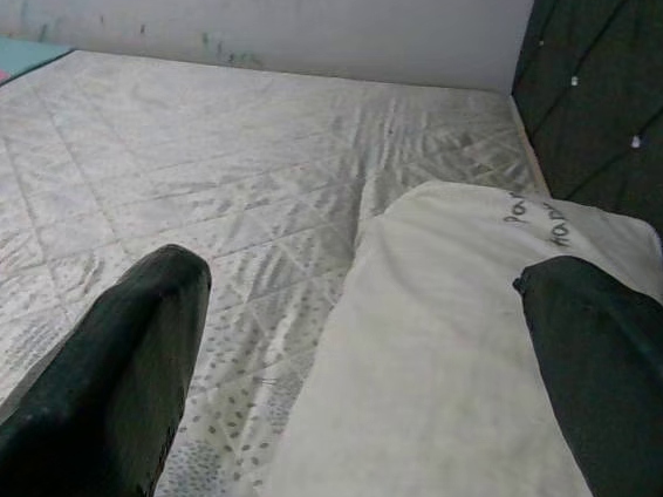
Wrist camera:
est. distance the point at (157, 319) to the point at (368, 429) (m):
0.29
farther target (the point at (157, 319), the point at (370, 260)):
point at (370, 260)
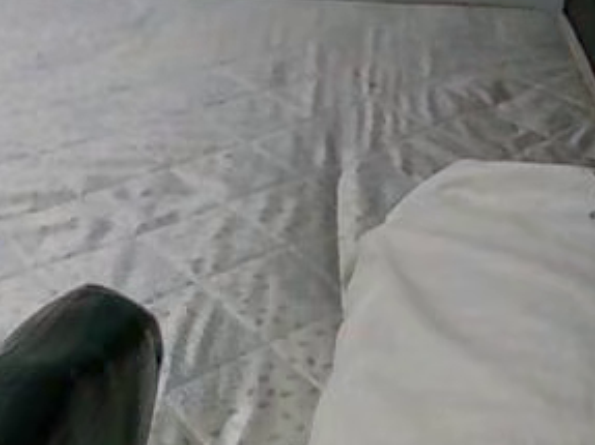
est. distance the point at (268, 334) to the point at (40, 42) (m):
0.69
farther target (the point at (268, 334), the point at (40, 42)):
point at (40, 42)
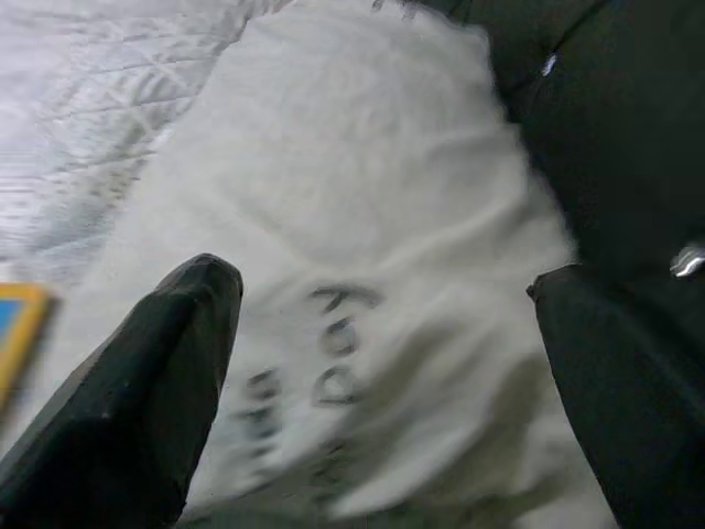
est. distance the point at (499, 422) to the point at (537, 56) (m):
0.42
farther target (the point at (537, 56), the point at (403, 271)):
point at (537, 56)
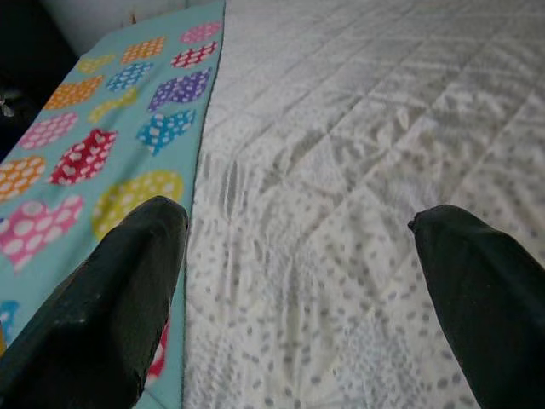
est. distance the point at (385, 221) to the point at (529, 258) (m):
0.31
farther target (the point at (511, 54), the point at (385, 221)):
point at (511, 54)
